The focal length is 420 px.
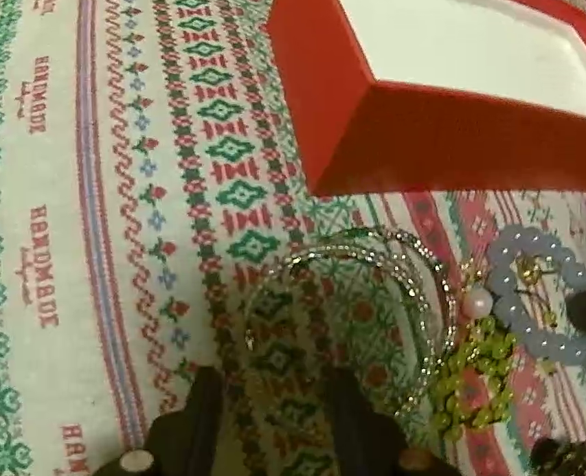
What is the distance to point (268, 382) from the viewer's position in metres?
0.118

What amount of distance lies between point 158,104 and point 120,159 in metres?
0.026

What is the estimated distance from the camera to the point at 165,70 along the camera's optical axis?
0.151 metres

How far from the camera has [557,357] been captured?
0.483 feet

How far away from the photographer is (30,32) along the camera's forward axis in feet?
0.477

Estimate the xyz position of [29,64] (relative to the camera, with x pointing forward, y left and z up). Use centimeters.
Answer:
(13.9, 10.6, 7.4)

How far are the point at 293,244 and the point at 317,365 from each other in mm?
39

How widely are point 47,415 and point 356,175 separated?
123mm

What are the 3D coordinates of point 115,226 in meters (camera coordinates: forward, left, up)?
(0.124, 0.055, 0.004)

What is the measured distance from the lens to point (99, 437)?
0.101 metres

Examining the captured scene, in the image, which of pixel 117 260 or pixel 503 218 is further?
pixel 503 218

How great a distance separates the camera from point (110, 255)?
0.396ft

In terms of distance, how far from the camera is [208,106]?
5.80 inches

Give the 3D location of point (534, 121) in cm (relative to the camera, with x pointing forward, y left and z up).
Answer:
(12.1, -8.0, 4.0)

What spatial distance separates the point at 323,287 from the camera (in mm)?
133

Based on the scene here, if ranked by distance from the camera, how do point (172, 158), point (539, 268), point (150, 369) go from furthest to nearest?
point (539, 268) > point (172, 158) > point (150, 369)

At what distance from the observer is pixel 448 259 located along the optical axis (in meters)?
0.151

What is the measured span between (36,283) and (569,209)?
0.754 feet

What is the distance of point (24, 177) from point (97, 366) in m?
0.070

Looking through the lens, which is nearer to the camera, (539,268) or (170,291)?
(170,291)

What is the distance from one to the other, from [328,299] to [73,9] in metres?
0.167

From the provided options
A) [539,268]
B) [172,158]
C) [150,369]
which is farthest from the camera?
[539,268]

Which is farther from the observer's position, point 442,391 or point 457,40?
point 457,40
